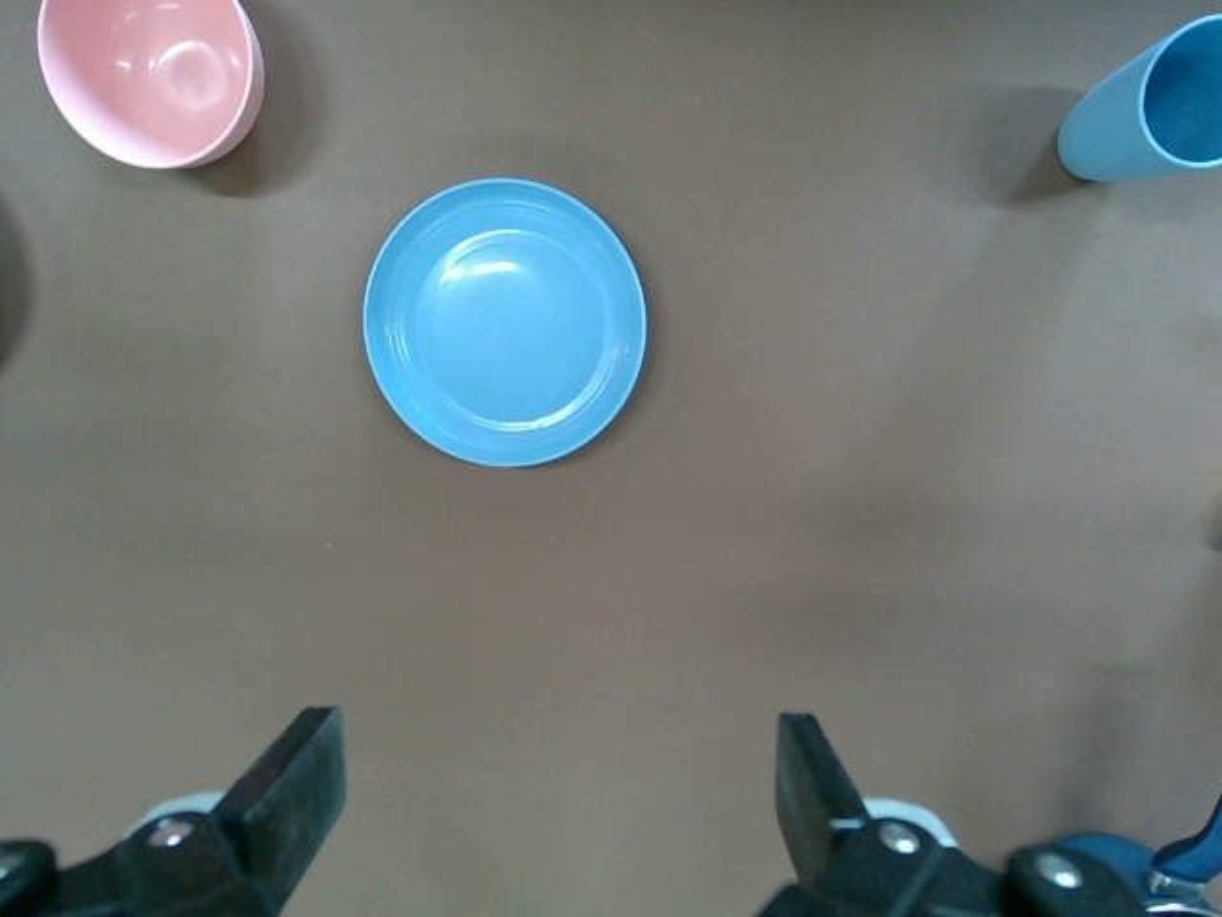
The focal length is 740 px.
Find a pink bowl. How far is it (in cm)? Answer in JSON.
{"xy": [149, 77], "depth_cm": 50.5}
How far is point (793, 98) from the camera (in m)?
0.51
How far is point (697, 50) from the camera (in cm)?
50.3
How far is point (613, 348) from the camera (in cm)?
53.2
